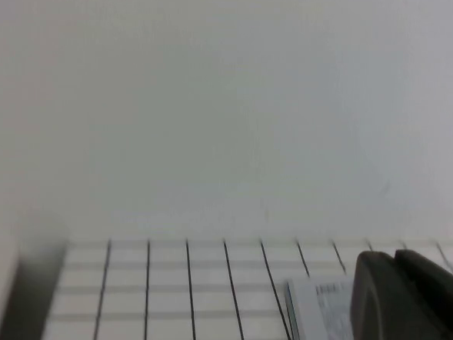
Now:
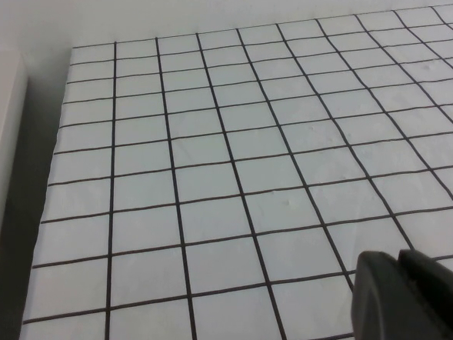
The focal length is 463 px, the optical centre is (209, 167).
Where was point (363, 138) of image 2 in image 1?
out of view
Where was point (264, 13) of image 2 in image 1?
[249, 230]
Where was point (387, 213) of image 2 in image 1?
out of view
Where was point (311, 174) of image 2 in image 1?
out of view
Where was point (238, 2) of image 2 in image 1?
[227, 220]
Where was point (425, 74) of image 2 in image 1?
hidden
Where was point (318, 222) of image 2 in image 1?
out of view
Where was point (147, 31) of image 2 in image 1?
[140, 234]
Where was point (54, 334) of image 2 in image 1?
out of view
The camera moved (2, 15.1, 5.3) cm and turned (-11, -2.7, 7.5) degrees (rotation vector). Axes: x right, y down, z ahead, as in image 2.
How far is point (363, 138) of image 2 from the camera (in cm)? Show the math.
In image 1: out of view, so can't triangulate
Depth by eye: about 42.6 cm
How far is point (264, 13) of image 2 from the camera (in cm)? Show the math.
In image 1: (249, 230)
Lens distortion: small
Corrected for the turn = (249, 230) rotated by (11, 2.7, -7.5) degrees = (273, 134)
Disparity in y = 134 - 13 = 121 px
Pixels from centre = 134 - 167 = -33 px
Depth = (focal length * move down - pixels from centre * move ahead) / disparity = (463 * 15.1 - (-33) * 5.3) / 121 = (6991.3 - (-174.9)) / 121 = 7166.2 / 121 = 59.2 cm
